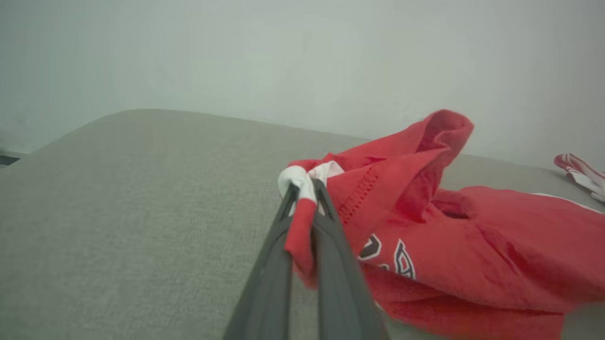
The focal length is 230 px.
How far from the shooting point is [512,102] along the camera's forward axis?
538 millimetres

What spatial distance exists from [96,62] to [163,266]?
2.022 ft

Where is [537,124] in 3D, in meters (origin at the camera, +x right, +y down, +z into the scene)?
(0.609, -0.145, 0.563)

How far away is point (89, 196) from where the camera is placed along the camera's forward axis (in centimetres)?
21.0

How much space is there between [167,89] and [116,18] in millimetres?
169

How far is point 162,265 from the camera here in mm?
167

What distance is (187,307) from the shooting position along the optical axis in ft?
0.487

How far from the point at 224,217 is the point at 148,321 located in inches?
3.59

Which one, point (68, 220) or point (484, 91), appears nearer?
point (68, 220)

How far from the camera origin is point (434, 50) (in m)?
0.486

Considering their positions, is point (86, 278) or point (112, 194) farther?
point (112, 194)

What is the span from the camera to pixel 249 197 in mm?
232

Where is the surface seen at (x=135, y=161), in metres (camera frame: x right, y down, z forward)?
(-0.196, -0.022, 0.262)

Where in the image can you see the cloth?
(472,246)

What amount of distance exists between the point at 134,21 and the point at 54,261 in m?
0.536

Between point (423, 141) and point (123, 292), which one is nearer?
point (423, 141)

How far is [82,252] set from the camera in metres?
0.166

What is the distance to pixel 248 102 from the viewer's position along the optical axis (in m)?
0.553
